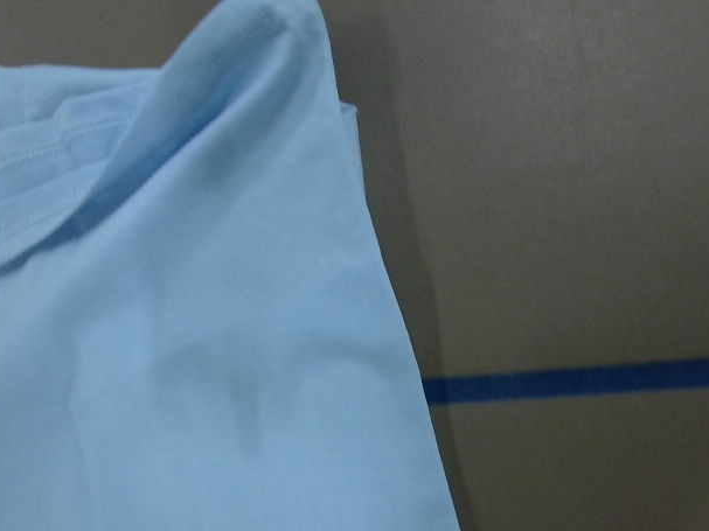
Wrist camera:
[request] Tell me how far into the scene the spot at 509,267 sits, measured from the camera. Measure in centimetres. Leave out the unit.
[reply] 19.9
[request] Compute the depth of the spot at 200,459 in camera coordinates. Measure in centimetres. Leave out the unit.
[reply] 21.2
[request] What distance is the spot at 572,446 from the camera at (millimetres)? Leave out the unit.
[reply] 187
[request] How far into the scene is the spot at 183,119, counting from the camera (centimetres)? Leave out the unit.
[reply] 22.7
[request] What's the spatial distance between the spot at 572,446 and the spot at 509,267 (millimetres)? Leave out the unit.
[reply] 66
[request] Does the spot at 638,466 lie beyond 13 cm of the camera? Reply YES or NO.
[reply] YES
